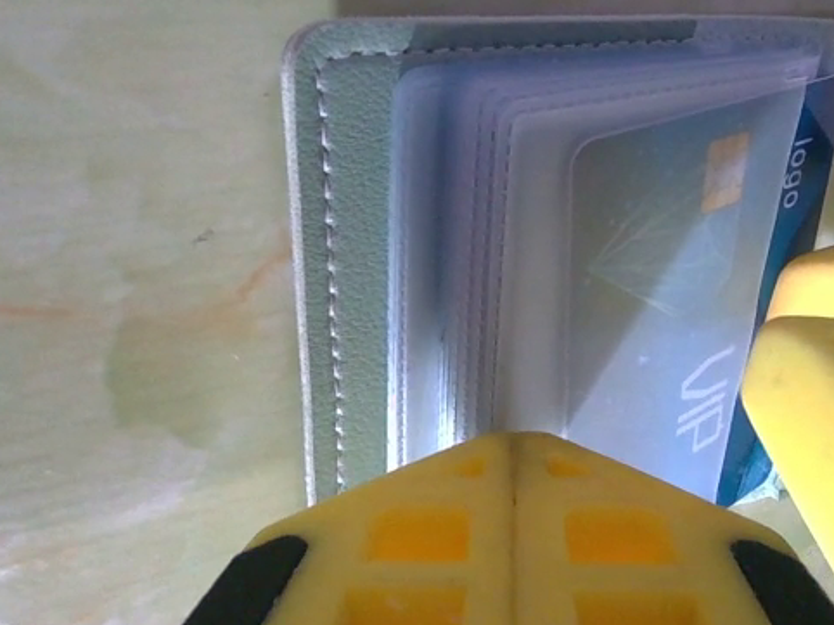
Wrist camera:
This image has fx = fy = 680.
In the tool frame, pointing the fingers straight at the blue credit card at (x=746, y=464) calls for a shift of 4.4 centimetres right and 3.2 centimetres down.
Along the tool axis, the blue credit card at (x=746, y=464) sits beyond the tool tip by 2.1 centimetres.
